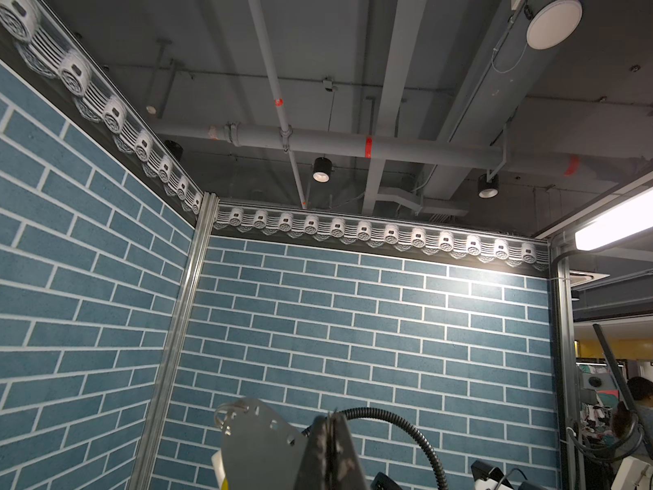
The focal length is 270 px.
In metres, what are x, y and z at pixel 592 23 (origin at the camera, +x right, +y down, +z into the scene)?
(1.707, -1.314, 1.888)

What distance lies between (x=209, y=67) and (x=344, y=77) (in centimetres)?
128.0

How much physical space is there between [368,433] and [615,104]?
3.161 meters

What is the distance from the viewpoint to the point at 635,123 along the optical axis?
2428 millimetres

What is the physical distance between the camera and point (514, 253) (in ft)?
2.580

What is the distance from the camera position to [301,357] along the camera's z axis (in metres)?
0.720

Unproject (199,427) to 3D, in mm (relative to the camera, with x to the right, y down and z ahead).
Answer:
(-330, 445, 682)

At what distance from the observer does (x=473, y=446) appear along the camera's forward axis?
63.9cm

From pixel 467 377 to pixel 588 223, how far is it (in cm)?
45.0

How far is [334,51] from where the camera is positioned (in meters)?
2.411

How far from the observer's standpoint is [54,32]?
0.414 m

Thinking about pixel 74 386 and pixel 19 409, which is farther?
pixel 74 386

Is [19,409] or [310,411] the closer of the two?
[19,409]

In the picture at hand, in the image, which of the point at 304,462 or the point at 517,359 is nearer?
the point at 304,462

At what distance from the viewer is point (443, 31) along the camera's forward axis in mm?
2137

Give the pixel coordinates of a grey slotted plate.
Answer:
(260, 446)

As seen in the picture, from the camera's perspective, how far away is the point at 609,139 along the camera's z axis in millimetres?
2602

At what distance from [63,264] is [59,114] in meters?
0.215

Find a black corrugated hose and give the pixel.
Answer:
(404, 423)
